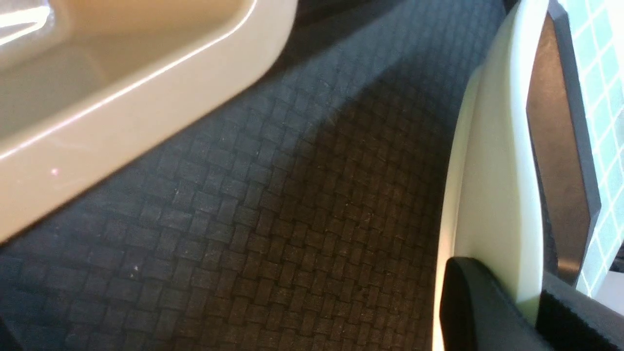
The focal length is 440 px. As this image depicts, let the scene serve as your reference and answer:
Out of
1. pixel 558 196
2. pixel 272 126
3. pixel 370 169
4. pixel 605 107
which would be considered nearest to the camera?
pixel 272 126

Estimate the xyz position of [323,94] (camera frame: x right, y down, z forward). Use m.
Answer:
(0.005, -0.046, 0.232)

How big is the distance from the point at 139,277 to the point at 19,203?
10.1cm

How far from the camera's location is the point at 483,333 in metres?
0.09

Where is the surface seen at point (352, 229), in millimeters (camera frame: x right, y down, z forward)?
(22, 28, 246)

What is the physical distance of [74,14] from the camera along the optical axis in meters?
0.16

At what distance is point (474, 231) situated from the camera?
114mm

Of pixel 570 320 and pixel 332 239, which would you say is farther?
pixel 332 239

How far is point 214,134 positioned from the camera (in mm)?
195

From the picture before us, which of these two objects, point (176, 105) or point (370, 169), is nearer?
point (176, 105)

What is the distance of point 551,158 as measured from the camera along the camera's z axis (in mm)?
371

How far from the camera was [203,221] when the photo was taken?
19.3 cm

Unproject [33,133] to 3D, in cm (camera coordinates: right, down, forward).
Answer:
(-5.1, -0.9, 8.1)

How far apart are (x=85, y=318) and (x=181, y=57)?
0.12m

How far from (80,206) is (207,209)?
0.164 ft

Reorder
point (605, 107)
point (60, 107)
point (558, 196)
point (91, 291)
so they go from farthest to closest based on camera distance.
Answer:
point (605, 107) > point (558, 196) > point (91, 291) > point (60, 107)

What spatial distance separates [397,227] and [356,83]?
0.297 feet

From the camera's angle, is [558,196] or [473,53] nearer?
[473,53]

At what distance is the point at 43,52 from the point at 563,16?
1.111 feet

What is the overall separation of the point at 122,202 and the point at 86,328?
4.8cm

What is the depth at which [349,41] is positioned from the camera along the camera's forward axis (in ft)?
0.79

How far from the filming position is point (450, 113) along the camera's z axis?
0.30m

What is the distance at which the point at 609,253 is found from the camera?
1.576 feet
